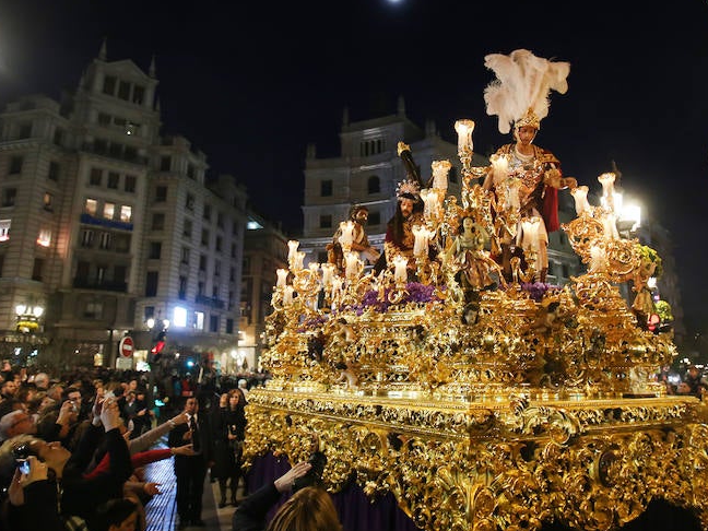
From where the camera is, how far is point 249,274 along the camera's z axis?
2303 inches

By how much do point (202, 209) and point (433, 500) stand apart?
45.6 metres

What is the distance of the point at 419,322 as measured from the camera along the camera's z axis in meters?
4.55

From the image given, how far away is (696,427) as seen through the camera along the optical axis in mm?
3981

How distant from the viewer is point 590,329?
13.9ft

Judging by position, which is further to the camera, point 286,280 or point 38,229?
point 38,229

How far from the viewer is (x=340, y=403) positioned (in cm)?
481

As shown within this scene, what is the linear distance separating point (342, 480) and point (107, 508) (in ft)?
6.40

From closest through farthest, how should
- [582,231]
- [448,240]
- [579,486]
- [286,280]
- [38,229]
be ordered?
[579,486] < [448,240] < [582,231] < [286,280] < [38,229]

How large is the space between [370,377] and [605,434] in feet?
7.80

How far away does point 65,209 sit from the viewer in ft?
125

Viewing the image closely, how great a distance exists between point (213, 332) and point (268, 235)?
17.1 meters

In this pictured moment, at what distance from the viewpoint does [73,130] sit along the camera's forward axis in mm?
39130

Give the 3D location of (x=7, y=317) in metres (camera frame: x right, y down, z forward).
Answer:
(-22.90, 3.37, 34.00)

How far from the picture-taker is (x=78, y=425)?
23.2 feet

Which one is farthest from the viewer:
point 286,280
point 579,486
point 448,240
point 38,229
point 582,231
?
point 38,229

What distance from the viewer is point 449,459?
3.35 m

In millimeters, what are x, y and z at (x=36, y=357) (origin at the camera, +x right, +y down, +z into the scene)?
(-18118, 5239, 29391)

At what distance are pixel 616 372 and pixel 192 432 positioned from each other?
6.82 m

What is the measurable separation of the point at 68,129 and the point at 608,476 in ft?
146

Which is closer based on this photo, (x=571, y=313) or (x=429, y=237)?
(x=571, y=313)

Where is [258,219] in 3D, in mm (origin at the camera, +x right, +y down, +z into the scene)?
(-11429, -5727, 59299)
